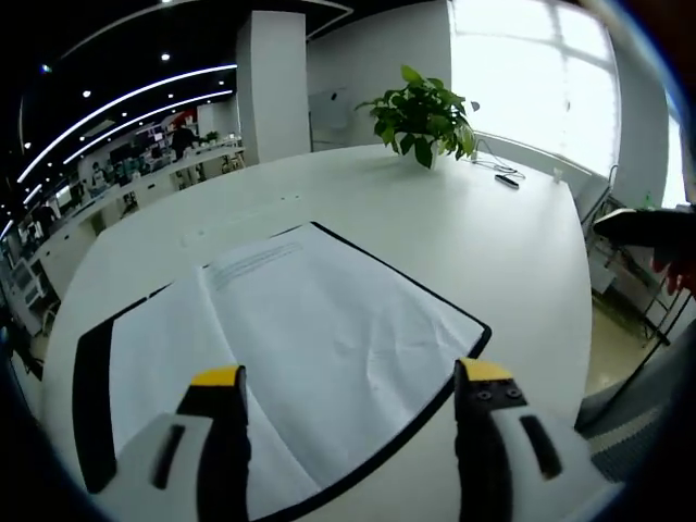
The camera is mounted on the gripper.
Give me the range from the camera to the surface at column 339, row 429. Round it. 5 in.
Next, the distance between the surface at column 435, row 360 and the surface at column 400, row 448. Round it. 3 in.
Give me the direct distance from the surface at column 369, row 191 to the surface at column 339, row 429. Round it. 19 in.
How far would I have to move to get from the surface at column 421, row 136 to the surface at column 200, row 302 in a straight line? Round it. 27 in.
I'm trying to tell which is farther from the camera, the surface at column 369, row 191 or the surface at column 226, row 265. The surface at column 369, row 191.
Check which of the surface at column 400, row 448 and the surface at column 421, row 136 is farther from the camera. The surface at column 421, row 136.
